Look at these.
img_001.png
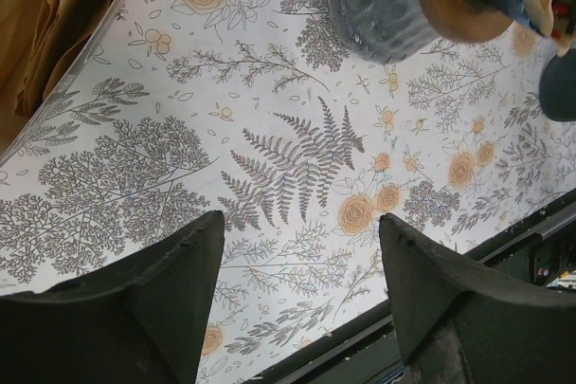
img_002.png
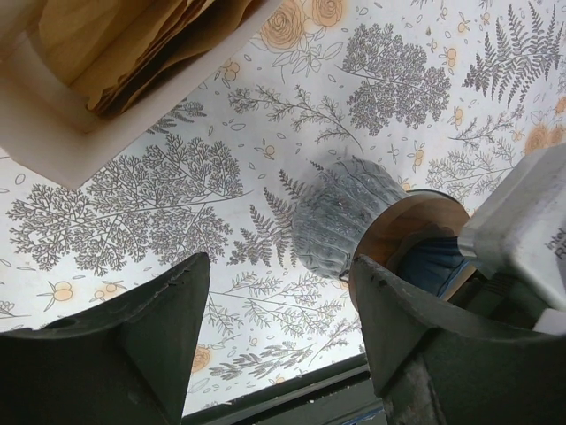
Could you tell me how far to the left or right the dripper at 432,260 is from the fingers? Looks like 8.8 centimetres to the right.
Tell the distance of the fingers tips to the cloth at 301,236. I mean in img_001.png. 19.2 centimetres.
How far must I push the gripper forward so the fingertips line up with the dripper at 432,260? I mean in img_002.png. Around 2.8 centimetres forward.
